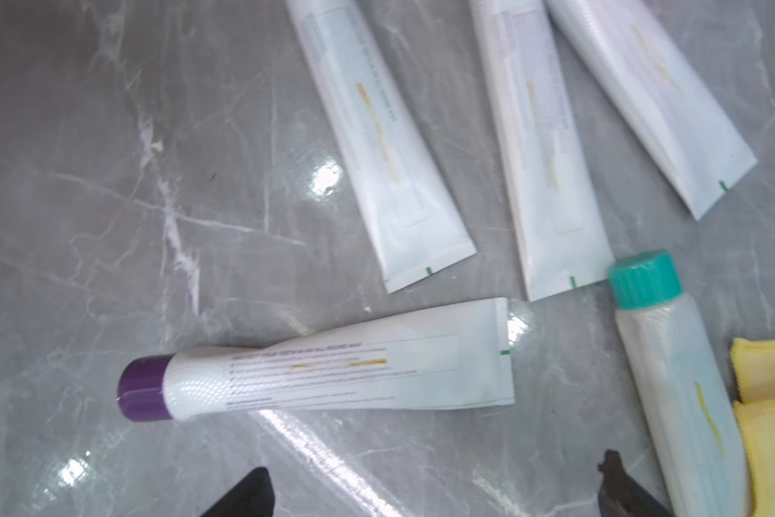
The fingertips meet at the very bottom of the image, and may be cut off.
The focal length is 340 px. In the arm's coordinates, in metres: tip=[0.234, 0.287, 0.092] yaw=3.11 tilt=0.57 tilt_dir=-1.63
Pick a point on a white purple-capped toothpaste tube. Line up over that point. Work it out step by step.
White purple-capped toothpaste tube: at (328, 367)
Where the gripper would land: (435, 413)
Offset right in the image ≈ -0.052 m
Offset up in the image ≈ 0.023 m
Image right, in the arm's axes = (cos(yaw), sin(yaw)) = (cos(3.11), sin(3.11)) = (-1.000, 0.032)
Image up, in the arm's axes = (-sin(yaw), cos(yaw)) = (-0.032, -1.000)
Move = offset right · image right + offset up · image up = -0.052 · (-1.000, 0.032) + 0.023 · (-0.032, -1.000) = (0.051, -0.025) m
Goal = tip + move = (0.234, 0.287) + (0.051, -0.025) = (0.285, 0.262) m
Distance to move = √(0.051² + (-0.025)²) = 0.057 m
Lined up before the move (within 0.02 m)? 0.057 ≥ 0.02, so no
